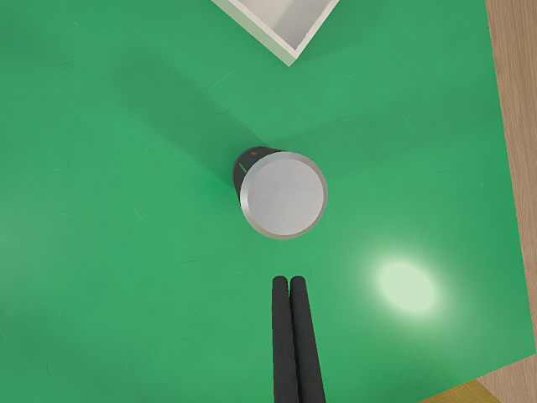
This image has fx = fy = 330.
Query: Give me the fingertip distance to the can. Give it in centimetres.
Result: 7cm
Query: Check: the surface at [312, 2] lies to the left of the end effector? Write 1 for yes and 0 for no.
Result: 0
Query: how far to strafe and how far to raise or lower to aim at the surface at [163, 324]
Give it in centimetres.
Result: 11cm left, 17cm down
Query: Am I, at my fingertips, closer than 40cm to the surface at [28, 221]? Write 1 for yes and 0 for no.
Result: 1
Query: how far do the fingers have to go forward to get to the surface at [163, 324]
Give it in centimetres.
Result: 15cm
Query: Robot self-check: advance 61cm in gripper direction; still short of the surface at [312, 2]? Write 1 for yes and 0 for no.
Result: 0
